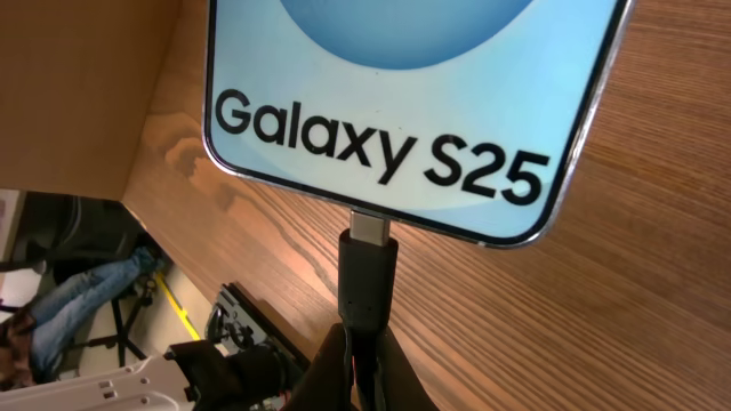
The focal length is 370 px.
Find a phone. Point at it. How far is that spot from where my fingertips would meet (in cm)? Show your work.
Where the fingertips would meet: pixel (361, 340), depth ≈ 9.5 cm
Phone: pixel (404, 107), depth ≈ 6.3 cm
Ahead = object depth - fingertip depth = 6.3 - 9.5 = -3.2 cm
Right of the fingertips ≈ 0.7 cm
Down from the fingertips ≈ -5.1 cm
Straight-line distance = sqrt(ahead^2 + right^2 + down^2) = sqrt((-3.2)^2 + 0.7^2 + (-5.1)^2) = 6.1 cm
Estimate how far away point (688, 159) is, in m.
0.279
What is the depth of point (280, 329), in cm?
50.2
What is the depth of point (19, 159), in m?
0.642
